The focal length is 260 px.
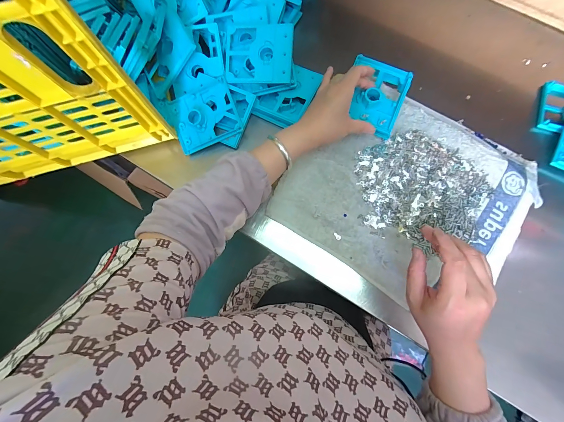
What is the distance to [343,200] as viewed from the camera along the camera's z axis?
1.379ft

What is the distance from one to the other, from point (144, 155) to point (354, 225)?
0.410m

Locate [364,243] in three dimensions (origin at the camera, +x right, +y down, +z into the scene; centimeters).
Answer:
(13.2, 5.2, 41.1)

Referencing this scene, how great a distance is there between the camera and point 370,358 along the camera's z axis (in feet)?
1.046

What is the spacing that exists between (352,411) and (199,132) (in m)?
0.439

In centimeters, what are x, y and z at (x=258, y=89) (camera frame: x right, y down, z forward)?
(-4.2, -21.7, 46.1)

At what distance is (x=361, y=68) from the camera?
37.4 centimetres

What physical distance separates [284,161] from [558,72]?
0.589 m

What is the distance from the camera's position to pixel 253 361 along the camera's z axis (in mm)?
219

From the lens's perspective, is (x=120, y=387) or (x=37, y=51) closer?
(x=120, y=387)

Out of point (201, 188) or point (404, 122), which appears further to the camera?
point (404, 122)

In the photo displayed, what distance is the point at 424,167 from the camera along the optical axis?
0.414m

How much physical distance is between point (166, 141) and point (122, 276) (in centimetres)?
31.7

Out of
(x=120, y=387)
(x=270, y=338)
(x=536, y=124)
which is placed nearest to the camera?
(x=120, y=387)

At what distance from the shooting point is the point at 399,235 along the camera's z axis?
415mm

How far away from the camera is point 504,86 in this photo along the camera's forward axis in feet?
1.598

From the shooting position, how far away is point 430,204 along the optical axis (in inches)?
16.00

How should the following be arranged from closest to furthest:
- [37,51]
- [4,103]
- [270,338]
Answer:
[270,338], [4,103], [37,51]

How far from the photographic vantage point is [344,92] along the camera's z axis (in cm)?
36.2

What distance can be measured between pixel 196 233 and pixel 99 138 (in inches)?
10.25

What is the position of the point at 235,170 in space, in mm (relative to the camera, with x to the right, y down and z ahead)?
(-60, -52, 330)

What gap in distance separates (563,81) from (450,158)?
327mm

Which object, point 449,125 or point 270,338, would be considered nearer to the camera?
point 270,338
